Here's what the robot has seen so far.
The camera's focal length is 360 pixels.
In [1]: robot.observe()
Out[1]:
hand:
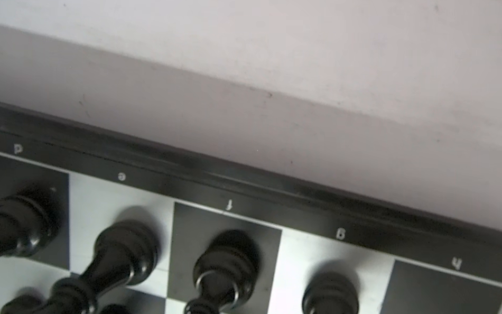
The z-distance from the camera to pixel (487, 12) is 9.3 centimetres.
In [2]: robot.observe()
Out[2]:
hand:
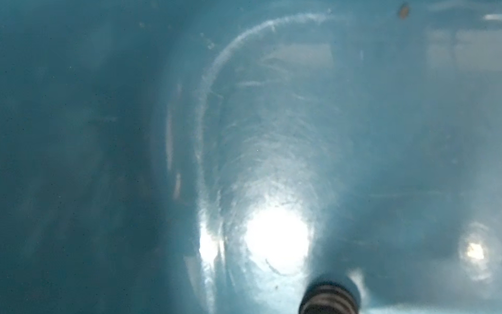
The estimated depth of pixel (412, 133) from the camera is 8.1 centimetres.
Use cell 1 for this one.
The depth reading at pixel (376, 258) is 10.4 centimetres.
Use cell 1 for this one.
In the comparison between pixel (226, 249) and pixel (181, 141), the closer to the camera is pixel (226, 249).
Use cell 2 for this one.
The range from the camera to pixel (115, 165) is 8.8 centimetres.
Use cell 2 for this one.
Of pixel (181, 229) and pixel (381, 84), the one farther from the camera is pixel (181, 229).
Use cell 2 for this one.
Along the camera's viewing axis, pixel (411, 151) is 8.3 centimetres out.
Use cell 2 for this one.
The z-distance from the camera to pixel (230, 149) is 9.9 centimetres.
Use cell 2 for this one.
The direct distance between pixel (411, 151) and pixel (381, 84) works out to 1.8 centimetres.
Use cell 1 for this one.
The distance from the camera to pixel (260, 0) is 11.4 centimetres.
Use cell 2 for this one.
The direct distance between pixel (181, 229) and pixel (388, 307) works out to 6.4 centimetres.
